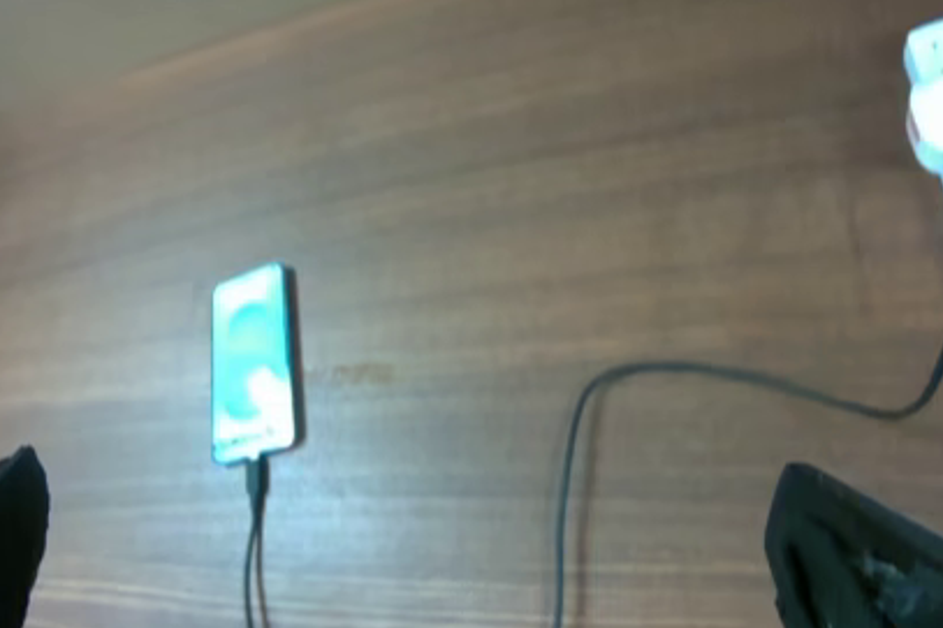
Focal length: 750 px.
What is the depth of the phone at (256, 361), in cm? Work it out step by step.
Real span ≈ 14.8 cm
Edge pixels: (256, 269), (256, 457)
Apparent span = 457 - 269 = 188 px
Depth = focal length * real span / apparent span = 750 * 14.8 / 188 = 59.0 cm
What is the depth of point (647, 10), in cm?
57.2
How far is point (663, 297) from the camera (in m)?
0.46
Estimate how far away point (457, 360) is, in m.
0.50
